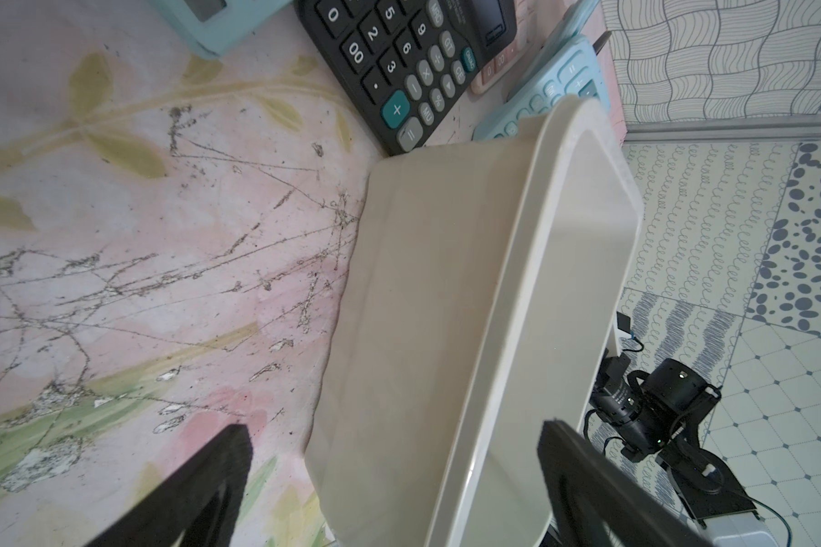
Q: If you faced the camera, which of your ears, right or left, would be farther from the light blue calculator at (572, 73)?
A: Right.
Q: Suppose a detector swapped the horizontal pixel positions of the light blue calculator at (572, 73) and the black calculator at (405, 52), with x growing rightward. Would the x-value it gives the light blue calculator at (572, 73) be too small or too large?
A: Too small.
